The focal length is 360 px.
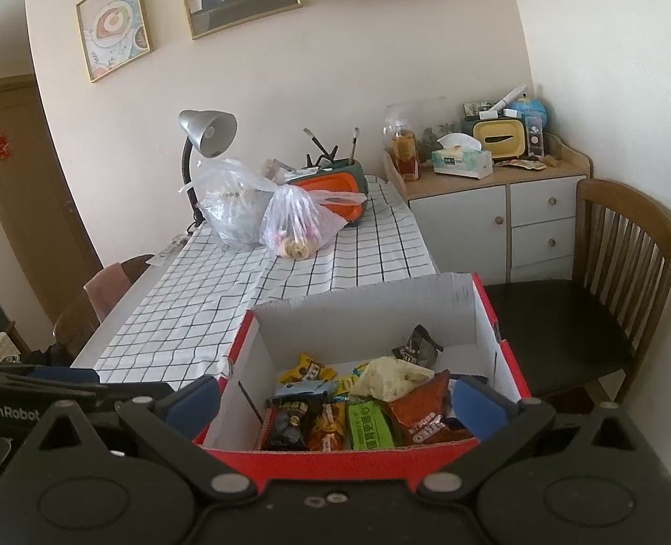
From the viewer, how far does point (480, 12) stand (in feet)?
3.048

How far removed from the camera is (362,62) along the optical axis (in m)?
1.037

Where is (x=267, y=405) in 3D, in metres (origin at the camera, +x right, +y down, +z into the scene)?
(-0.084, 0.162, 0.416)

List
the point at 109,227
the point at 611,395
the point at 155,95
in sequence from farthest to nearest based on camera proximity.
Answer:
the point at 109,227
the point at 155,95
the point at 611,395

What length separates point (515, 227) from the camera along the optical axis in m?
0.944

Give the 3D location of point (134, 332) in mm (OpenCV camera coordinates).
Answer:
(-431, 122, 677)

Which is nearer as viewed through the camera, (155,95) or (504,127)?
(504,127)

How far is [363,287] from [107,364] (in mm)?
540

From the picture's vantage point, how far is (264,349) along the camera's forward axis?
17.82 inches

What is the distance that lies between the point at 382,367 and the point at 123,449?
31.0cm

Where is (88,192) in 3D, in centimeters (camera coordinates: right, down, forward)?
(-102.7, -35.2, 121.5)

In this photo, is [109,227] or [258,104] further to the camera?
[109,227]

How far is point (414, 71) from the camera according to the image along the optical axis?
3.438ft

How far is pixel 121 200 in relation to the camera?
123.9 centimetres

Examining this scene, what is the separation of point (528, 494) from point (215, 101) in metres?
1.297

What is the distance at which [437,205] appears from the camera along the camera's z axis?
0.920m

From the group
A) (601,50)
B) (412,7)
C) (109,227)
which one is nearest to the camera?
(601,50)

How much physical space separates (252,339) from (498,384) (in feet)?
0.917

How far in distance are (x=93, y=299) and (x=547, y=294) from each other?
4.572ft

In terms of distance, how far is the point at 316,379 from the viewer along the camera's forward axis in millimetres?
433

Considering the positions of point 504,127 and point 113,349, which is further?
point 504,127

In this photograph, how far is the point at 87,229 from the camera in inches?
50.94

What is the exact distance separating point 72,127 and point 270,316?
133.8 cm
